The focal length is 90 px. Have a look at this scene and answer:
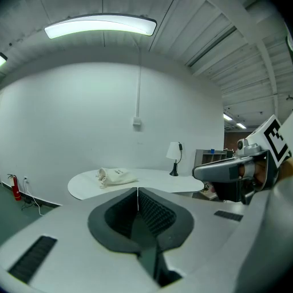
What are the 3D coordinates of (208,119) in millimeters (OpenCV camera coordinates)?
(1168, -492, 1420)

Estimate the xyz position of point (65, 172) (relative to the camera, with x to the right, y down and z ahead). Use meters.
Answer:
(-1.001, 0.331, 0.787)

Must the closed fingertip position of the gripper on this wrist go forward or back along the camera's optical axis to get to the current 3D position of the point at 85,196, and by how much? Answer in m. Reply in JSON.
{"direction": "forward", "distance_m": 0.296}

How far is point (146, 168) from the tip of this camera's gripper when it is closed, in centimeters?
101.2

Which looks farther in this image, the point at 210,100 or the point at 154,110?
the point at 210,100

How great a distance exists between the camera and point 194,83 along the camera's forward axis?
1294mm

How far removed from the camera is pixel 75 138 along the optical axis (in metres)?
0.817

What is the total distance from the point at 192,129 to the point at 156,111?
0.641 metres

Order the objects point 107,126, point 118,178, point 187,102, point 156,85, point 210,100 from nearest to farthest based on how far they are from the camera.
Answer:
point 118,178, point 107,126, point 156,85, point 187,102, point 210,100

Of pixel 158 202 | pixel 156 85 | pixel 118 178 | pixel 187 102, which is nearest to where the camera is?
pixel 158 202

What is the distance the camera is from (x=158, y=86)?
1.083 meters

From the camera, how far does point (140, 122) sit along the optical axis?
100.2 centimetres

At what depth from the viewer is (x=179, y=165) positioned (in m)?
1.261

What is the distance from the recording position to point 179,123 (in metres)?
1.214

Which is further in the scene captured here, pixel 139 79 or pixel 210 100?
pixel 210 100

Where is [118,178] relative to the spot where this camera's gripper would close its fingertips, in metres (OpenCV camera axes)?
(-0.216, 0.198, 0.520)

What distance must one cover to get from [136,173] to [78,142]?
2.524 ft

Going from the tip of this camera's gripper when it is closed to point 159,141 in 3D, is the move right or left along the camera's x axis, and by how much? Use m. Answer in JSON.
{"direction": "right", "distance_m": 0.173}

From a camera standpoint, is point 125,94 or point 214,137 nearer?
point 125,94

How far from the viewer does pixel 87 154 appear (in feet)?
2.855

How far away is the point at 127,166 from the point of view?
1023 mm

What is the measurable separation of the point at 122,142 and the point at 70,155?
664 millimetres

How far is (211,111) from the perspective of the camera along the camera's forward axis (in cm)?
145.2

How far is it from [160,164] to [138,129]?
54.4 centimetres

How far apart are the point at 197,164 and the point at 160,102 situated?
111.0cm

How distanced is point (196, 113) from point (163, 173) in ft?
3.673

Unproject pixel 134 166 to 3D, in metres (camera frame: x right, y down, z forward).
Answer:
(-0.151, 0.254, 1.050)
